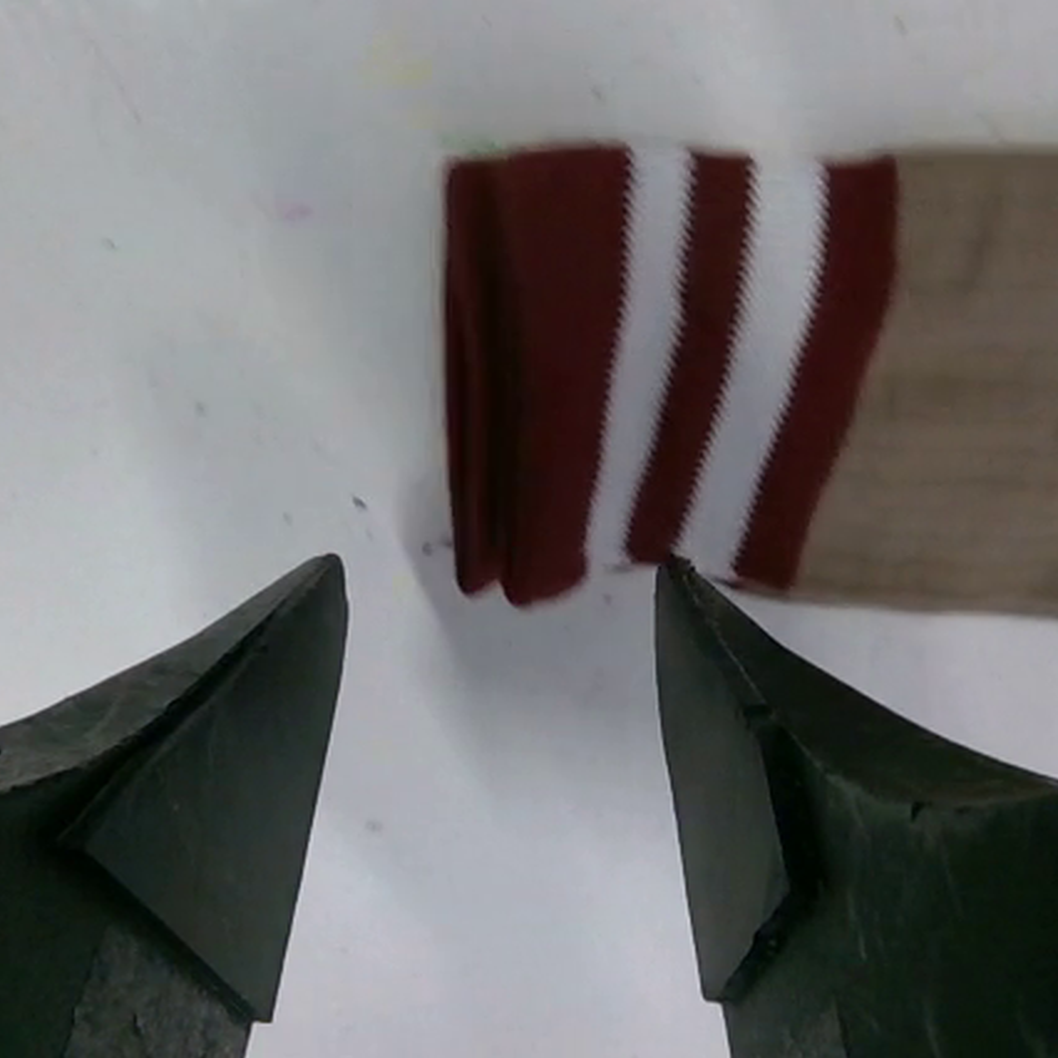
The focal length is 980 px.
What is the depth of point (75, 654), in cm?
18.8
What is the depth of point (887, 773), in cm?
7.1
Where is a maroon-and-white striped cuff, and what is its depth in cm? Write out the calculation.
Position in the image: (664, 311)
Edges: (448, 375), (863, 375)
Size in pixels = 863 - 448 = 415 px
Real size ≈ 6.6 cm
Distance = focal length * real size / size in pixels = 980 * 6.6 / 415 = 15.6 cm
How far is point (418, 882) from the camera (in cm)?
22.0
